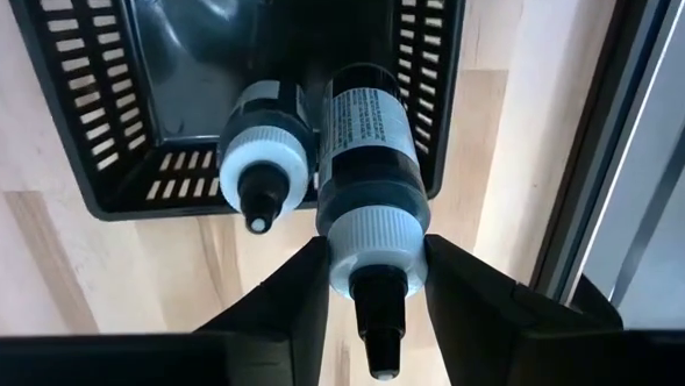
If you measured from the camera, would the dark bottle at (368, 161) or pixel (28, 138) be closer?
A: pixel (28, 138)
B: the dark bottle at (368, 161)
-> B
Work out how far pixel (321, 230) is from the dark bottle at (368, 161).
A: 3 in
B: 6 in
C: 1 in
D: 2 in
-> C
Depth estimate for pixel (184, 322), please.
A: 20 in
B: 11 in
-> B
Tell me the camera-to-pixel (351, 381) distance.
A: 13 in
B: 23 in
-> A
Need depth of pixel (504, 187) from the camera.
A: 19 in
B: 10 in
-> B
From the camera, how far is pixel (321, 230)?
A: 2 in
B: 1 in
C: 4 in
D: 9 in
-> C
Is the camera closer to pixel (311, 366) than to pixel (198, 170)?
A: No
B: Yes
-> B
